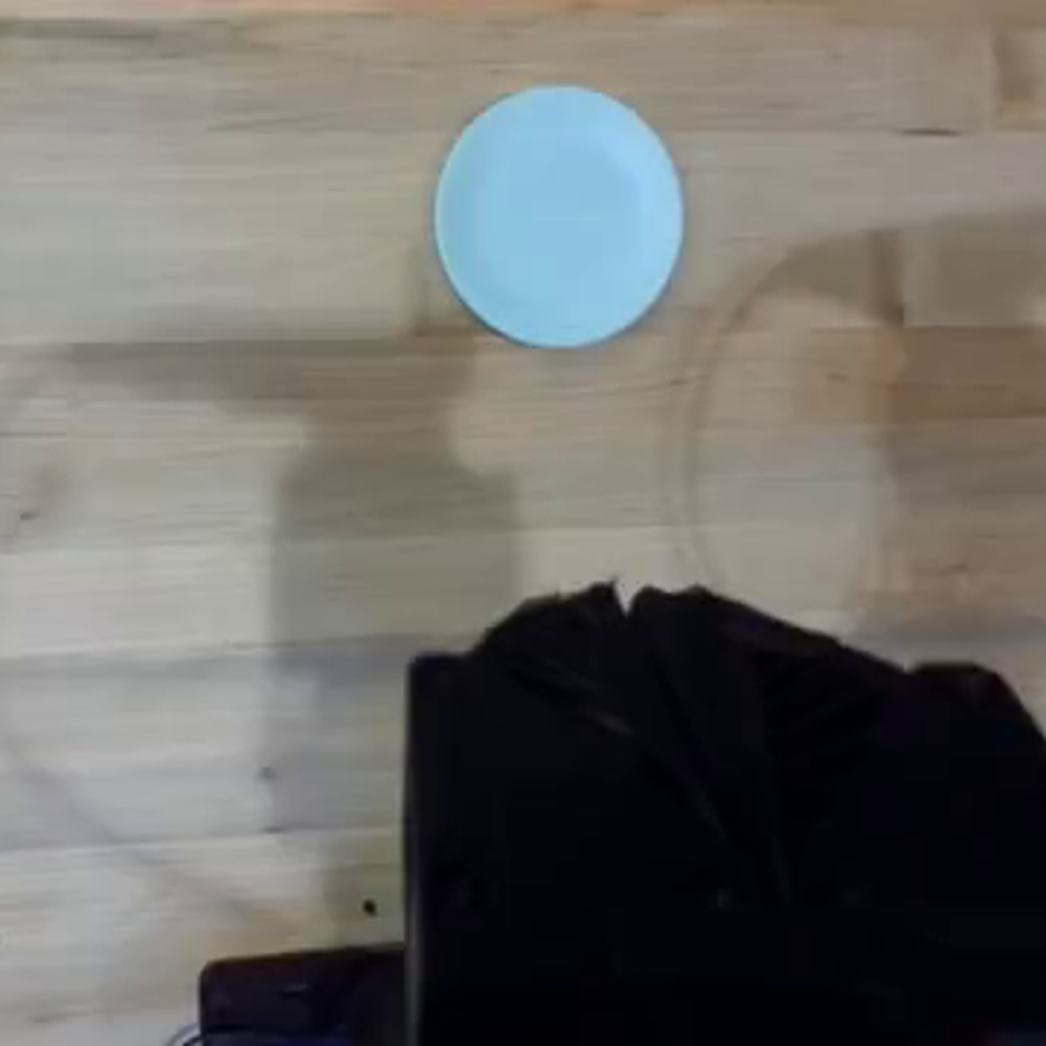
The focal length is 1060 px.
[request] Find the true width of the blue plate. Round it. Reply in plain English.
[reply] That'd be about 0.12 m.
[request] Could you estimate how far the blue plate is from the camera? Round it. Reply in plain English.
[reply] Looks like 0.48 m.
